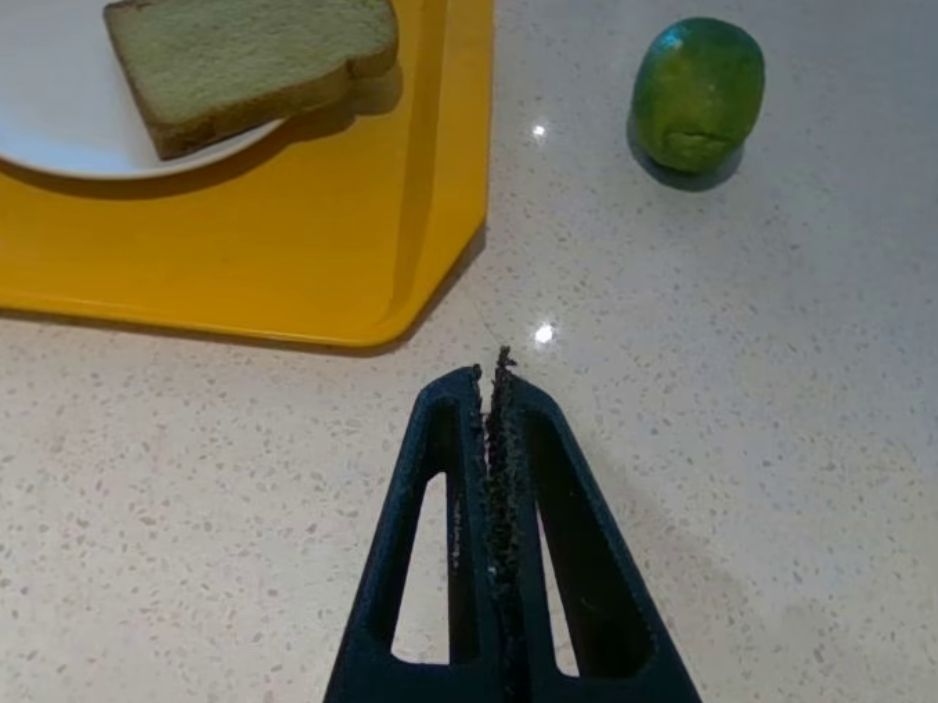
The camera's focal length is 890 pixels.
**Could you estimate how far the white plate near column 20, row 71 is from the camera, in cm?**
43.8 cm

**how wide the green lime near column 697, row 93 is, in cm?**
6.0 cm

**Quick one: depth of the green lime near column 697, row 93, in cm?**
41.8 cm

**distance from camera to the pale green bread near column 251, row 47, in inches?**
16.7 in

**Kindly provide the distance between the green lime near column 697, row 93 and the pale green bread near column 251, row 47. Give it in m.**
0.212 m

